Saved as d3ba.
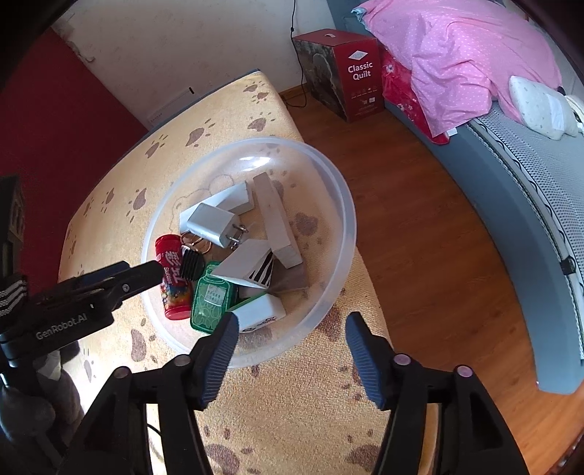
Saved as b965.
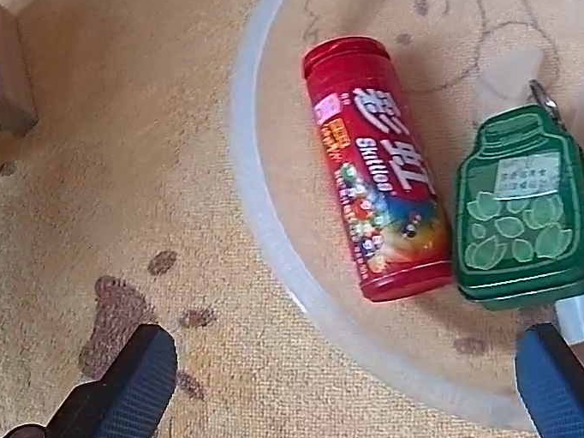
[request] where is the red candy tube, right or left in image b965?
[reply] right
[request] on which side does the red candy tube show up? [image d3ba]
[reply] left
